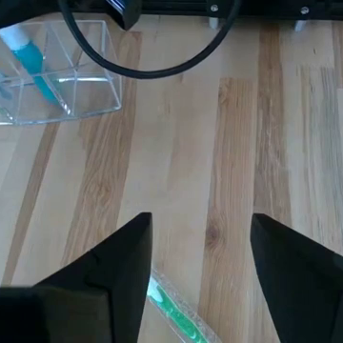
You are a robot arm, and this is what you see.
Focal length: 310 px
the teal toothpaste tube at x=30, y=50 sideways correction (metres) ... 0.151 left
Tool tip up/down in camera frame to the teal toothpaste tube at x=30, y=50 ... up
